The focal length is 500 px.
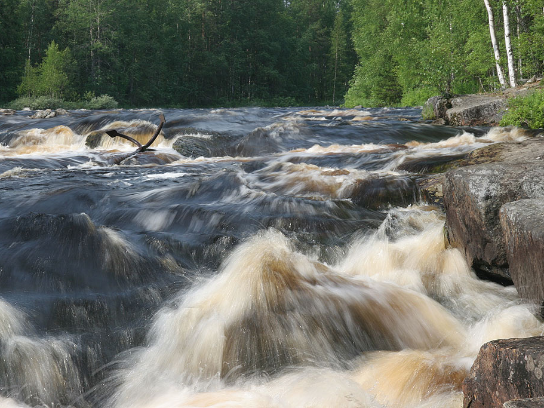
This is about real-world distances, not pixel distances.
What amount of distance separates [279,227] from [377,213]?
131 cm

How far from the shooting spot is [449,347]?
3.42 m

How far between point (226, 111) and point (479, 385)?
19350mm

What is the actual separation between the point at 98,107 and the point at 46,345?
33883mm

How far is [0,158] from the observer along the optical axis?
10.1 meters

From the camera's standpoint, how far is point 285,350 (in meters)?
3.28

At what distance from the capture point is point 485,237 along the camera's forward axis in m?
4.17

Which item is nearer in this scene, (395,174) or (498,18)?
(395,174)

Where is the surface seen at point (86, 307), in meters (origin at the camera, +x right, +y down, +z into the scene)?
(-1.35, 0.76, 3.63)

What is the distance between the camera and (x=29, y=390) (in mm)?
2875

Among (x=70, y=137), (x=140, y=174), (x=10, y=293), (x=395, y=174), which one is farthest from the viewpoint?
(x=70, y=137)

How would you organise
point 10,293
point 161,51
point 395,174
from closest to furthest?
1. point 10,293
2. point 395,174
3. point 161,51

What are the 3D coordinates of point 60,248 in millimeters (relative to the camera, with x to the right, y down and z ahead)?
(-1896, 401, 4451)

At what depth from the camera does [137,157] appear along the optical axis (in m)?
10.6

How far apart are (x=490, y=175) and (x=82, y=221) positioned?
377 cm

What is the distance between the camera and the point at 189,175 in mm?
8873

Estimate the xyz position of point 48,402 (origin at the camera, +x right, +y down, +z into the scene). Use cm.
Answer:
(-127, 113, 283)

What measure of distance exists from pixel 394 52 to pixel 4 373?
25.6 m

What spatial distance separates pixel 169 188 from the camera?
7.49 meters

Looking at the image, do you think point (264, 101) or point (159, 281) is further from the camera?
point (264, 101)

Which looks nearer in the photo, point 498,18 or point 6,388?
point 6,388

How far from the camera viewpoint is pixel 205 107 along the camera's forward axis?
5387 centimetres

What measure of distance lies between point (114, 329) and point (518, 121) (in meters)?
10.9
